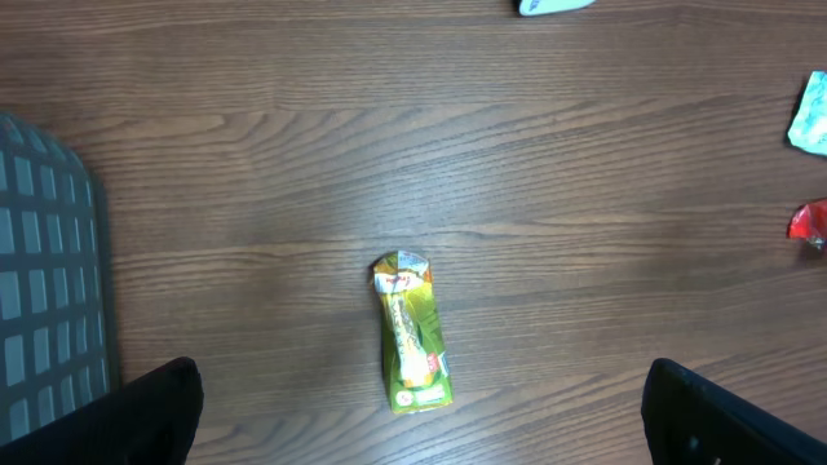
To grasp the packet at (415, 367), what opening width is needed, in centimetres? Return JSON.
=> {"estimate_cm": 5.0}
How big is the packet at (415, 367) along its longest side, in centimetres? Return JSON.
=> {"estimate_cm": 14.0}
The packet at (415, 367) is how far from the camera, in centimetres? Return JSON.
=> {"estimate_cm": 35.6}
